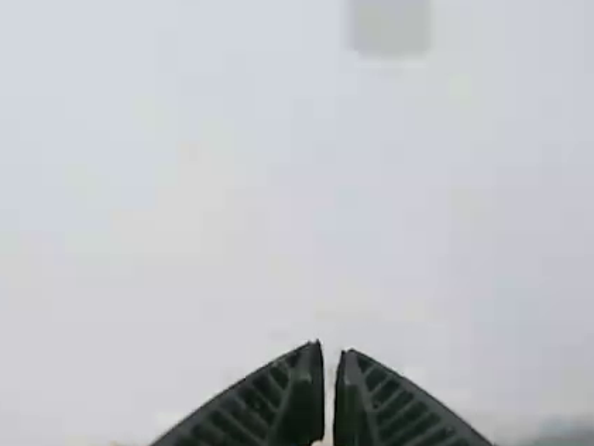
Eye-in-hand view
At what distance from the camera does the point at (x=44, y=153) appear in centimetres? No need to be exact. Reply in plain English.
The depth is 52 cm.
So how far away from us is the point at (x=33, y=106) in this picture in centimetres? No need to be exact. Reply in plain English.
51 cm from the camera.
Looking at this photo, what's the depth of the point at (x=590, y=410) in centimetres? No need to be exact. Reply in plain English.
About 51 cm from the camera.
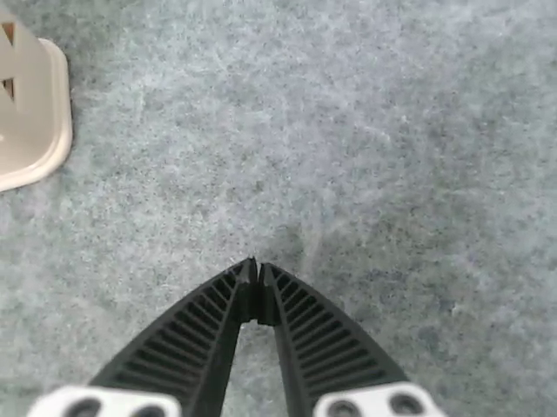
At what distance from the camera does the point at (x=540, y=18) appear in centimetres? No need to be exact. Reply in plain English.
The depth is 16 cm.
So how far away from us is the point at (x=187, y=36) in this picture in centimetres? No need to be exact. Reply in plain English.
17 cm from the camera.
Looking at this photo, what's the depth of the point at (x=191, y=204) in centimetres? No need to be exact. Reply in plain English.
About 15 cm from the camera.
